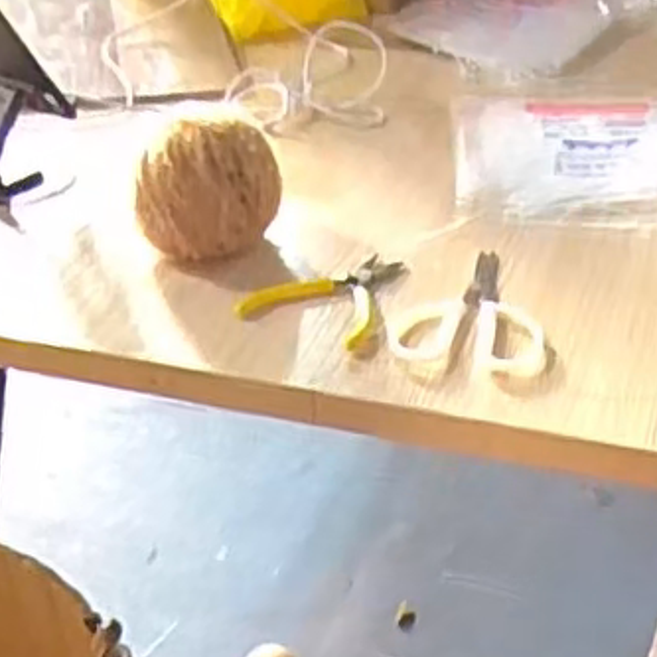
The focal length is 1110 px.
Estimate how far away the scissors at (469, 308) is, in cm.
70.0
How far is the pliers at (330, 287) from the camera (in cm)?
70.8
